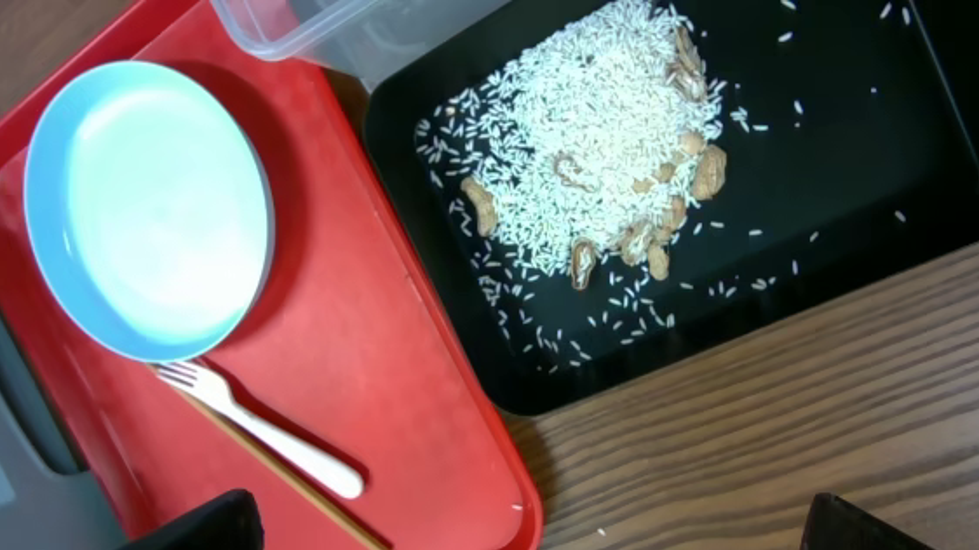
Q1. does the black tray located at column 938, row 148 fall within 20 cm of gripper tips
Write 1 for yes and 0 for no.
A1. 0

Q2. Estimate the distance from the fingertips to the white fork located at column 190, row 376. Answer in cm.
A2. ~36.4 cm

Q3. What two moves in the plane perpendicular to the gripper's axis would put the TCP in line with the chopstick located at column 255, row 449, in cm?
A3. 18.5 cm left, 16.8 cm down

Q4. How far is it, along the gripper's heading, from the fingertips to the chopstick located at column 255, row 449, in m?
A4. ~0.230 m

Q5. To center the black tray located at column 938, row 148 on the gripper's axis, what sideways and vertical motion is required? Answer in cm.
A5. 19.1 cm right, 3.2 cm up

